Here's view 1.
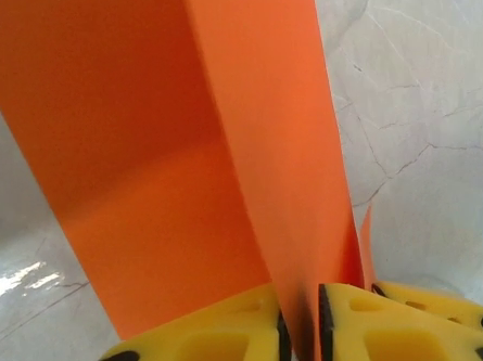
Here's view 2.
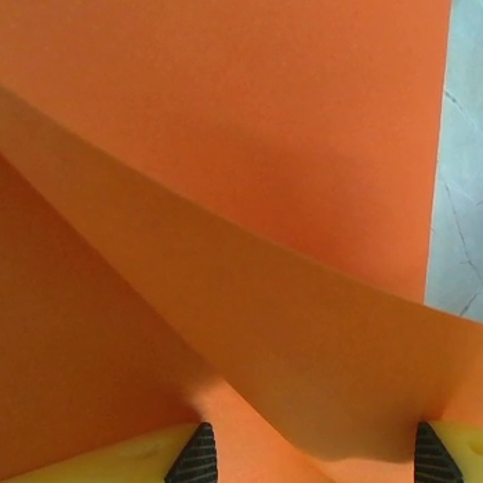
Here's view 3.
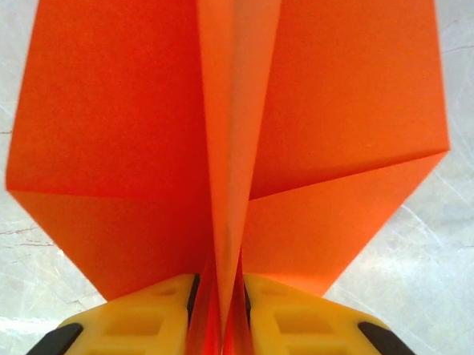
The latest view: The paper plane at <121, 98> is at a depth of 8.3 centimetres.
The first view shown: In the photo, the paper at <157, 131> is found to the left of the gripper.
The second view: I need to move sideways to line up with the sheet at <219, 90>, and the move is 1.3 centimetres left.
